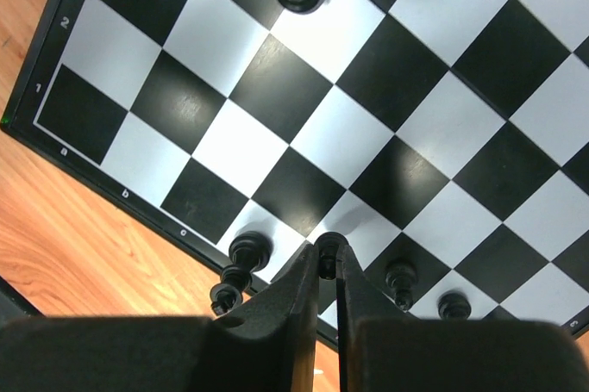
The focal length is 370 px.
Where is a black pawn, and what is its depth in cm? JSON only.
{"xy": [455, 309], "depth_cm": 17.6}
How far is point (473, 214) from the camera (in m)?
0.164
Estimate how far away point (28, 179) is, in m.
0.192
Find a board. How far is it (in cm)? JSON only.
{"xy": [478, 133], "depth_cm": 15.1}
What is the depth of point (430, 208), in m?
0.164
